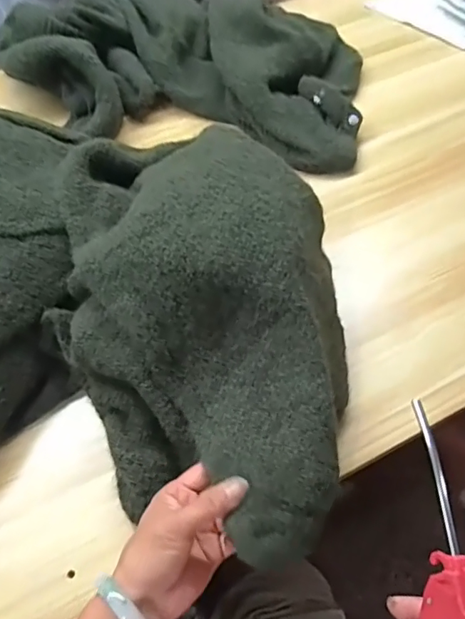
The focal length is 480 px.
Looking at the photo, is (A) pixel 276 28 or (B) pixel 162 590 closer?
(B) pixel 162 590

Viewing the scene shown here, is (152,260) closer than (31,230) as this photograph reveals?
Yes

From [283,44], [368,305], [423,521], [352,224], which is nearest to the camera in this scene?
[368,305]

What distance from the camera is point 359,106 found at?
2.659 feet

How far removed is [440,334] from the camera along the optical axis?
54.3 centimetres

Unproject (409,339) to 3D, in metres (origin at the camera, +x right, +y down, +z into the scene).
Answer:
(0.201, 0.034, 0.541)

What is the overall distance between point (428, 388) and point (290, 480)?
0.211m

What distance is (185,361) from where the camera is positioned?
17.23 inches

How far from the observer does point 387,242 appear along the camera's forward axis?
631mm

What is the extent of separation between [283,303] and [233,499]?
0.174 m

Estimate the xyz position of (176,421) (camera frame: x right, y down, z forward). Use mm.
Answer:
(-51, 102, 432)

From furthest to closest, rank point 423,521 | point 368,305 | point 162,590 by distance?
point 423,521, point 368,305, point 162,590

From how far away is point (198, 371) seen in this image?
17.27 inches

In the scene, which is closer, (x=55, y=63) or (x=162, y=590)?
(x=162, y=590)

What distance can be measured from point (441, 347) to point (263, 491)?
289mm

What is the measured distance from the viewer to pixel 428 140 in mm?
747

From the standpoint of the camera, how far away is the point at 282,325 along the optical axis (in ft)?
1.416

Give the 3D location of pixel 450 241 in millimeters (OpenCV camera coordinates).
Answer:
(281, -88, 624)

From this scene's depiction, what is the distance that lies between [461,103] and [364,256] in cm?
38.2

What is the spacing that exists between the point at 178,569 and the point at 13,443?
23.7cm

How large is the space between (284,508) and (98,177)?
43.9 centimetres

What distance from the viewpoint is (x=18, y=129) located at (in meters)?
0.602

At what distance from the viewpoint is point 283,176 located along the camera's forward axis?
0.519 metres
